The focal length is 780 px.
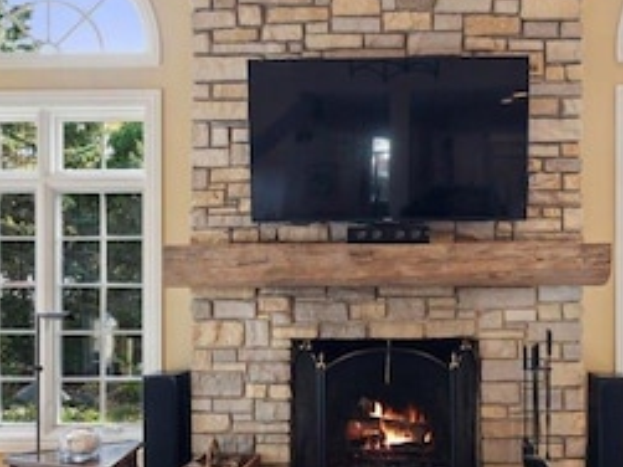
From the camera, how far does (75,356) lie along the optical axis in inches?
198

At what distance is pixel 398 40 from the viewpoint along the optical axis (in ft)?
14.5

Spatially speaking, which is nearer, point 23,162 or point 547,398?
point 547,398

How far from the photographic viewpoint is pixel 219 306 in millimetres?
4436

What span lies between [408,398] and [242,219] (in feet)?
4.45

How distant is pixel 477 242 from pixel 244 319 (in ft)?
4.47

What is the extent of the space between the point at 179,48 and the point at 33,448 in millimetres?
2570

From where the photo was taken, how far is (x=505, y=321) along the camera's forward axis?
4.25m

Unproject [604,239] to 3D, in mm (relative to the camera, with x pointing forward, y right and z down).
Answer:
(4539, 1758, 39)

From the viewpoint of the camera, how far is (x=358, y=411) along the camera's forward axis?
4.23 metres

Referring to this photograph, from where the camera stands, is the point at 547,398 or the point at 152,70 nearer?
the point at 547,398

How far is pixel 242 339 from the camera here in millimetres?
4400

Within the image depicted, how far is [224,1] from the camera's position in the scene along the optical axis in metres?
4.55

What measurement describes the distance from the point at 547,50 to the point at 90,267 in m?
3.03

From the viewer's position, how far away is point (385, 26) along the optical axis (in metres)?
4.42

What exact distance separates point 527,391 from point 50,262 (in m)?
3.02

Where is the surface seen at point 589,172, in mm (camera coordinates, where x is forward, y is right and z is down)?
(4584, 1673, -361)

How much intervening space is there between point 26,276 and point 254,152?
1.82 m

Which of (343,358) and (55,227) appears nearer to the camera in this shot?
(343,358)

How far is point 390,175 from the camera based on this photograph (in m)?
4.21

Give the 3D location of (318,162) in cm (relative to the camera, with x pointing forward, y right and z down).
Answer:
(428, 6, -37)
